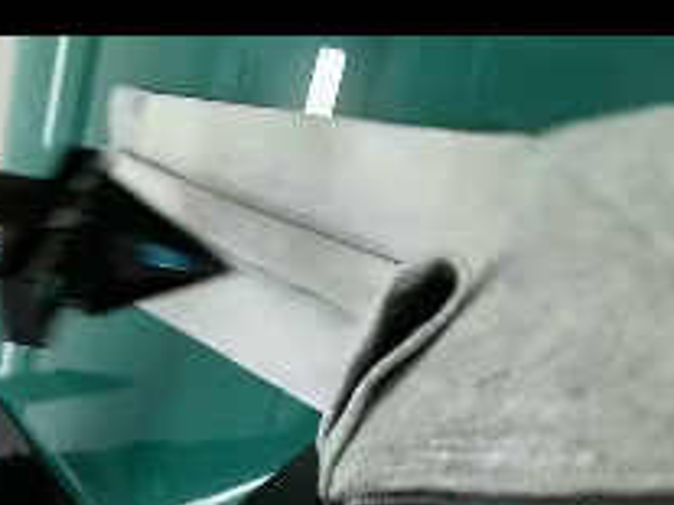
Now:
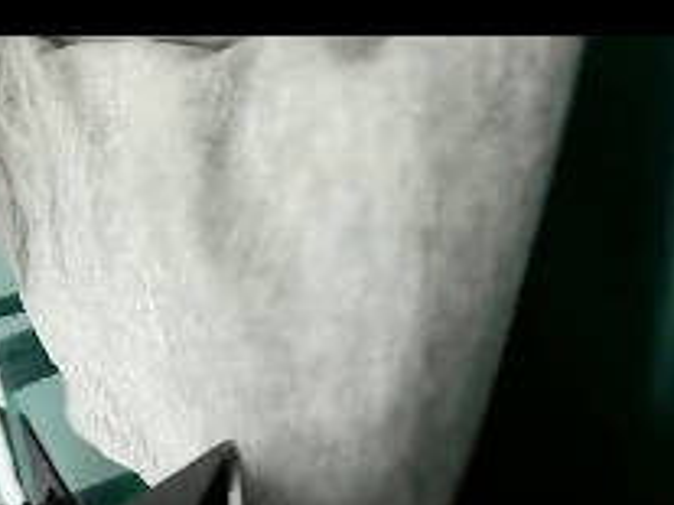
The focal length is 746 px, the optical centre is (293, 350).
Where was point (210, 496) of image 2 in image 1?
on the gripper
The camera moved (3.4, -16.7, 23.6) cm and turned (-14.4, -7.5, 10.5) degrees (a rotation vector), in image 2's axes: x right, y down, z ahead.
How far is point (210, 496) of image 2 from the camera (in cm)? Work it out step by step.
Same point in image 1: it moves with the camera, so can't triangulate
Depth ≈ 13.9 cm
